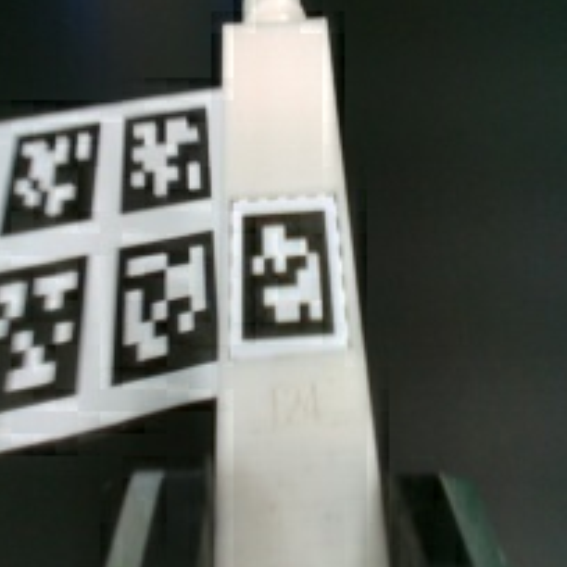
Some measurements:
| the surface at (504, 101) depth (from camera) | 27 cm |
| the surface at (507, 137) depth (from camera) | 26 cm |
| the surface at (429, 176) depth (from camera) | 24 cm |
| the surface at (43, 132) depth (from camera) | 26 cm |
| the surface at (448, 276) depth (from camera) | 22 cm |
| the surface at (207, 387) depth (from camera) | 19 cm |
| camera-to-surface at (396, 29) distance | 30 cm |
